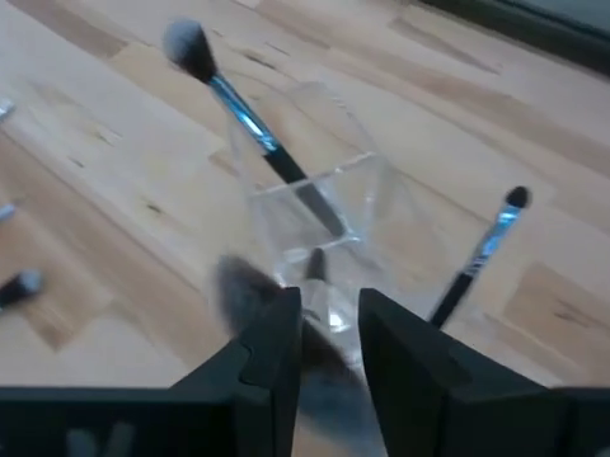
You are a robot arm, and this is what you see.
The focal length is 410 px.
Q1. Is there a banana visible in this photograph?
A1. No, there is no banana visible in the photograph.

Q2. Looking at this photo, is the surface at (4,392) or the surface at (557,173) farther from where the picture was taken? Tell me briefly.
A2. I think the surface at (557,173).

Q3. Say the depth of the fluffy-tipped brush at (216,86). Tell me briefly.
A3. 18.7 centimeters from the camera.

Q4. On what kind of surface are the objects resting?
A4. The objects are resting on a light brown wooden surface with darker patches.

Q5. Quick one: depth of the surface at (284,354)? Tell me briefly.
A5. Estimated at 6.9 centimeters.

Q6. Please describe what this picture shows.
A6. The picture shows black gripper fingers above a wooden surface, with a clear holder and several dark-handled brushes, some of which have shiny blue sections.

